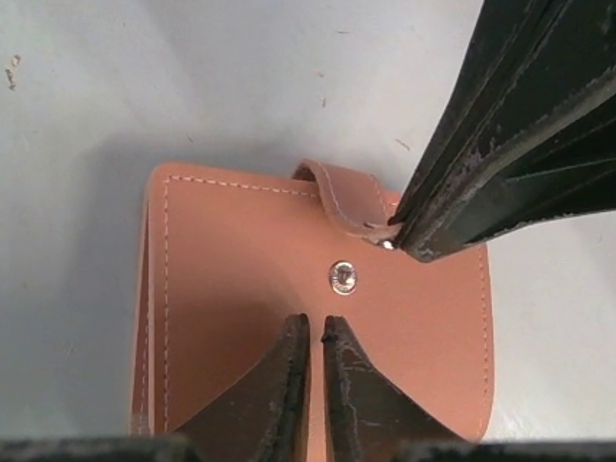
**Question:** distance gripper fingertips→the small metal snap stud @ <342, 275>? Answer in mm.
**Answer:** The gap is 18 mm.

